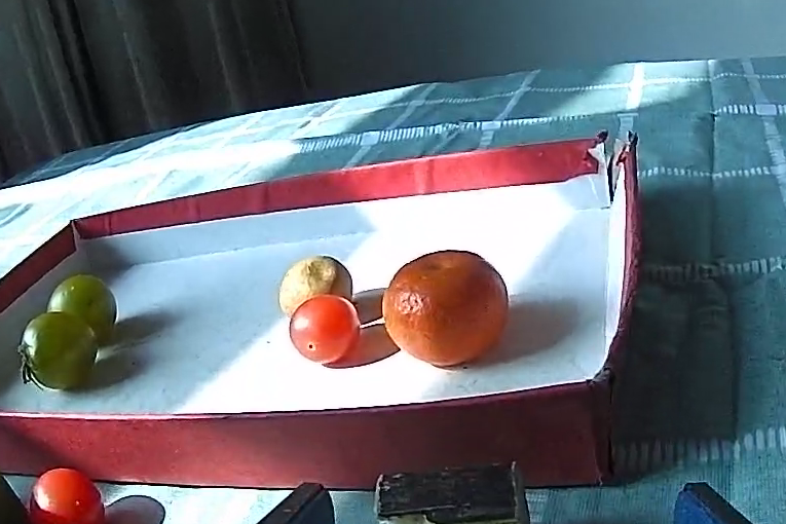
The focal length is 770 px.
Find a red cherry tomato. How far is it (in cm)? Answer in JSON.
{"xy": [327, 322], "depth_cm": 27.6}
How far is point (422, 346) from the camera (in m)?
0.262
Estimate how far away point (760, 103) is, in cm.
47.4
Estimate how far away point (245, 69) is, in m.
1.320
